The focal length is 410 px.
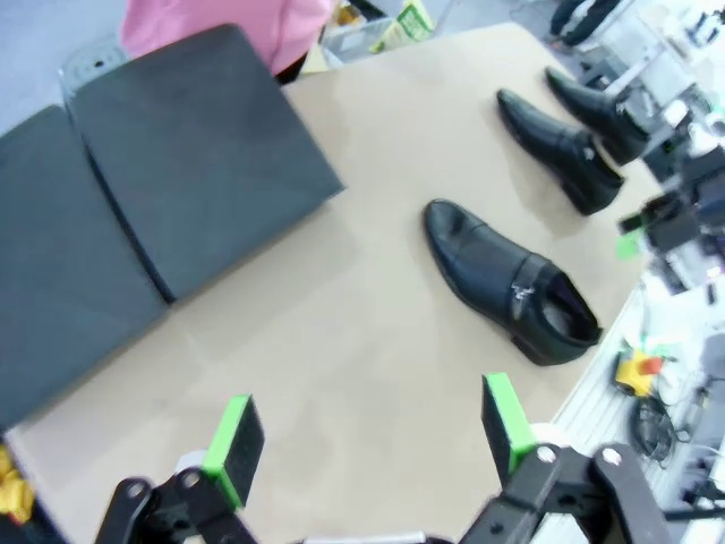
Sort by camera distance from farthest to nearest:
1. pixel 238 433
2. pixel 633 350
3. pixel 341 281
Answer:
pixel 633 350 > pixel 341 281 > pixel 238 433

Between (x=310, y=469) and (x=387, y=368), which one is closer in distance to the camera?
(x=310, y=469)

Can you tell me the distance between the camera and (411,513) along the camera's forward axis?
40.5 centimetres

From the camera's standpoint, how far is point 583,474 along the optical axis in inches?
3.39

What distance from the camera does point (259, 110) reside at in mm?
404

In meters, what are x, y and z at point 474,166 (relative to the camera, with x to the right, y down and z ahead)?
(0.163, -0.172, 0.594)

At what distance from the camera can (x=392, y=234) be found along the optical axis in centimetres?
51.0

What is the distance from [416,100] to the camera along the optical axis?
0.605m

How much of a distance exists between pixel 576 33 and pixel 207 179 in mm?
3233

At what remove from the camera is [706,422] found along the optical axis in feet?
2.536

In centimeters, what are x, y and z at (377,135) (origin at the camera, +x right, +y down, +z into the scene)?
(1.6, -20.2, 55.6)

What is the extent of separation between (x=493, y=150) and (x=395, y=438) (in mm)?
461

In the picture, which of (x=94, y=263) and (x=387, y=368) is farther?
(x=387, y=368)

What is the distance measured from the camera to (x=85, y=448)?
323mm

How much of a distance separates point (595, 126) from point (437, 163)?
1.408 feet

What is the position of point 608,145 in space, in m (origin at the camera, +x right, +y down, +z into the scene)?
(0.509, -0.281, 0.729)

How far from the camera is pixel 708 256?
2.205 meters

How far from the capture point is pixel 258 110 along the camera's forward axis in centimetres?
40.3

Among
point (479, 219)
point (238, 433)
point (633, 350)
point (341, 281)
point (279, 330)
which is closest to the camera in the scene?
point (238, 433)

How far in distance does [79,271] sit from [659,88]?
364.5 centimetres

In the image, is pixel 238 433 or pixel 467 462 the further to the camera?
pixel 467 462

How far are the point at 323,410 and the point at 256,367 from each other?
83 millimetres

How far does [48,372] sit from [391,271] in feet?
1.274
